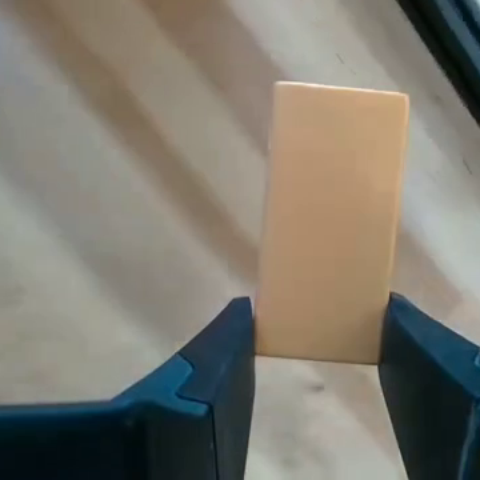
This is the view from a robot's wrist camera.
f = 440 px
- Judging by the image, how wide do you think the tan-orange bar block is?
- Probably around 0.029 m.
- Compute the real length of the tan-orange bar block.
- 0.059 m or so.
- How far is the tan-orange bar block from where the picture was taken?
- 0.094 m from the camera.
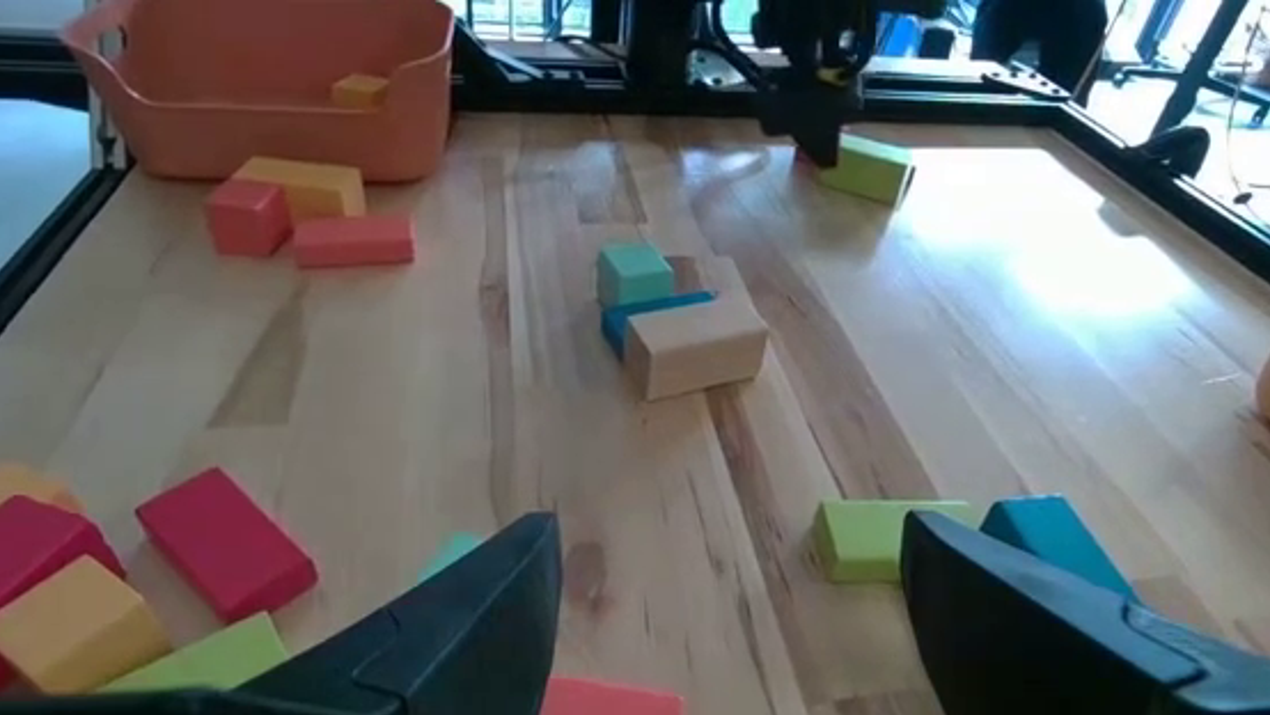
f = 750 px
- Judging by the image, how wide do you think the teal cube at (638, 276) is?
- Probably around 0.037 m.
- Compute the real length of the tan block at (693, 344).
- 0.066 m or so.
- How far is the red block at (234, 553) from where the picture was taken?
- 0.245 m from the camera.
